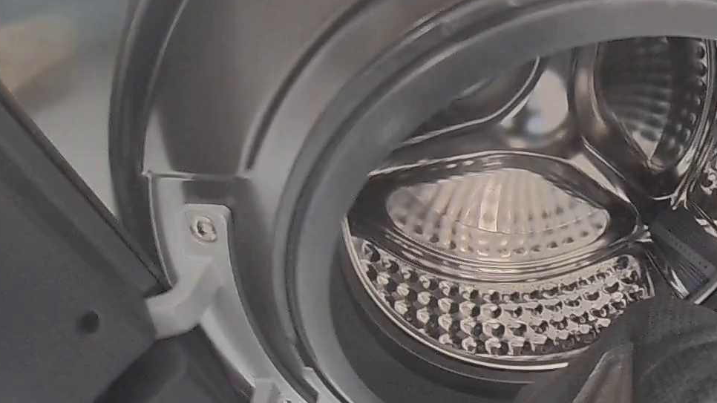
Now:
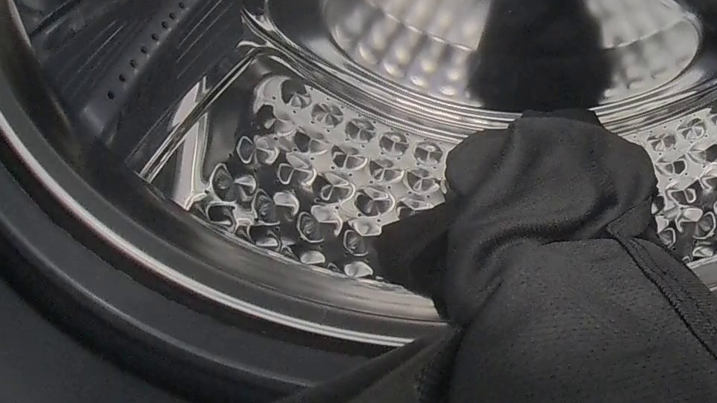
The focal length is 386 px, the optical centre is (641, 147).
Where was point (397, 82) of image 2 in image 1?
[429, 247]
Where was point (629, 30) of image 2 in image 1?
[566, 220]
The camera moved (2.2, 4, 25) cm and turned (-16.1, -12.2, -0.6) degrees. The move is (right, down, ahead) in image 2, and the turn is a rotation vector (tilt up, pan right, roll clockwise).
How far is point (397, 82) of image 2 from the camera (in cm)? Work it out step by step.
In image 1: (429, 247)
Lens distortion: too large to triangulate
Depth by eye: about 27.1 cm
